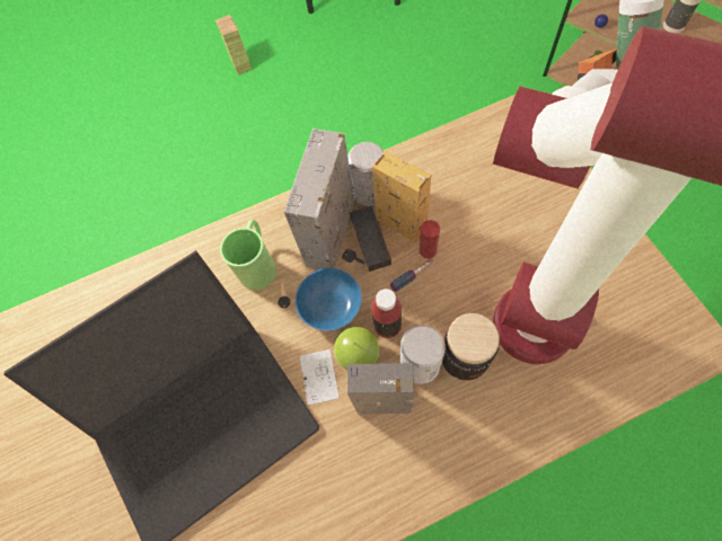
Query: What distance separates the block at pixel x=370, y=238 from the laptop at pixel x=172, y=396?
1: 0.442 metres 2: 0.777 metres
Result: 1
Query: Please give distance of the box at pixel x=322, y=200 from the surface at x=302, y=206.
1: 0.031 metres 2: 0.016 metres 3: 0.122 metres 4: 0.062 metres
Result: 1
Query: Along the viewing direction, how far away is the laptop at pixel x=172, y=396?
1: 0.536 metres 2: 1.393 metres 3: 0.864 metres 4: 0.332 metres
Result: 3
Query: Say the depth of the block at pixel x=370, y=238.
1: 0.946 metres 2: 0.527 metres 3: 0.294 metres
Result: 1
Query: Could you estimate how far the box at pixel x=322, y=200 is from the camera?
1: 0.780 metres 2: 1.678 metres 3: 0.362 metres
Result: 1
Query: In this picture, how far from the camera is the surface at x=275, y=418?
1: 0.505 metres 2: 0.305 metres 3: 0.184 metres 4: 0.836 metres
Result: 4
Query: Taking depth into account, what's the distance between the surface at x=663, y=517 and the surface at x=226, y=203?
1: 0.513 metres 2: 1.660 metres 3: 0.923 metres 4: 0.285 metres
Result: 2
